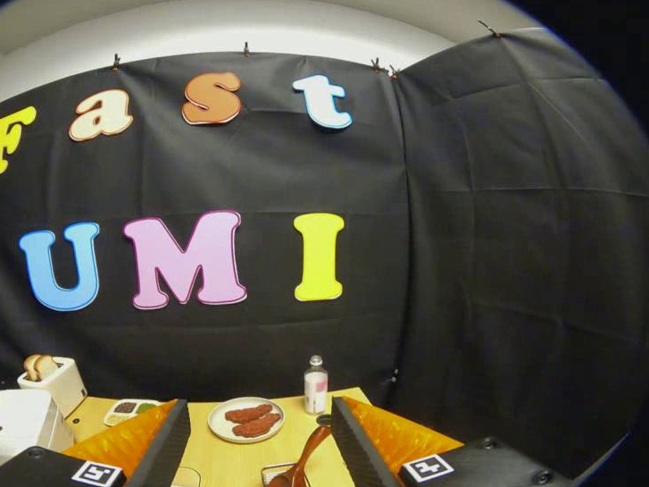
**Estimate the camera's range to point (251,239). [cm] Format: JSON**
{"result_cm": 83}

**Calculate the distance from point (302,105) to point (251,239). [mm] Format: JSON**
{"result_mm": 579}

